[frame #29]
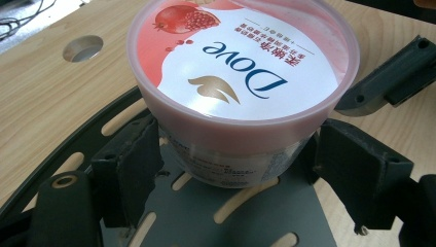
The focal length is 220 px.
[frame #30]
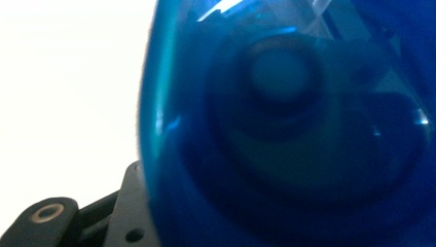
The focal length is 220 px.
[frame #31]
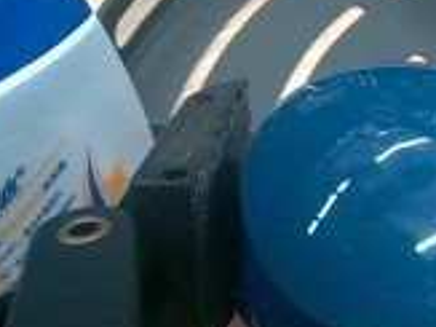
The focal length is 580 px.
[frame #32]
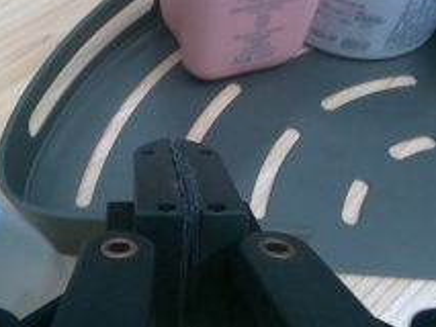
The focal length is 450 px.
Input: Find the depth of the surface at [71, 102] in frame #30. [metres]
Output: 0.205 m.
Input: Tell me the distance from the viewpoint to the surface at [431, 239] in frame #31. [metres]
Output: 0.060 m.
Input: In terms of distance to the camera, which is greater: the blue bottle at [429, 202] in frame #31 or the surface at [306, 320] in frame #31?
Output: The surface at [306, 320] in frame #31.
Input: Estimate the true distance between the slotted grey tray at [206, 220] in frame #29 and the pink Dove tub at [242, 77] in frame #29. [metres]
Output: 0.119 m.
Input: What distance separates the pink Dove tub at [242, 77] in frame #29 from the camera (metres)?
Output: 0.073 m.
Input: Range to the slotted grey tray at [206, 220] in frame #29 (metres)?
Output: 0.156 m.
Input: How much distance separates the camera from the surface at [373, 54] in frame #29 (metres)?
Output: 0.232 m.
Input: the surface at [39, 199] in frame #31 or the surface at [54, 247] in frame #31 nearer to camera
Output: The surface at [54, 247] in frame #31.
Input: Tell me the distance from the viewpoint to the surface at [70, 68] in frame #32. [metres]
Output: 0.236 m.
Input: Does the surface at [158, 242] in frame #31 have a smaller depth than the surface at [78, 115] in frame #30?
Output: Yep.
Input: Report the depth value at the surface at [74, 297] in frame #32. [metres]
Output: 0.060 m.
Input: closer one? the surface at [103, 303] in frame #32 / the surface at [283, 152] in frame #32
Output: The surface at [103, 303] in frame #32.
